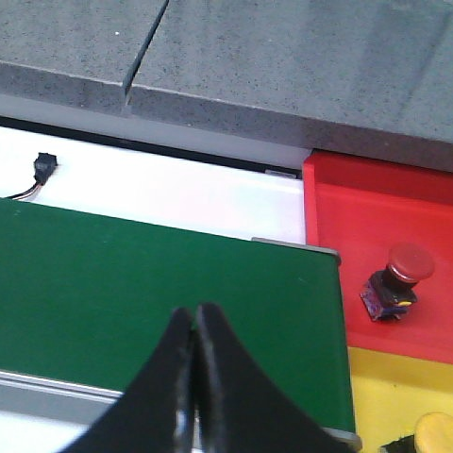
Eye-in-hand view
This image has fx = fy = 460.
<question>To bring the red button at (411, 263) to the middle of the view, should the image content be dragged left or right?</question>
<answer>Left.</answer>
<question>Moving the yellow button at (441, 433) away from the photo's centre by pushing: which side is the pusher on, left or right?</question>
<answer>Left.</answer>
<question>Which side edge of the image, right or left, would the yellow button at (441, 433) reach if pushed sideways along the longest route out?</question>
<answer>Left.</answer>
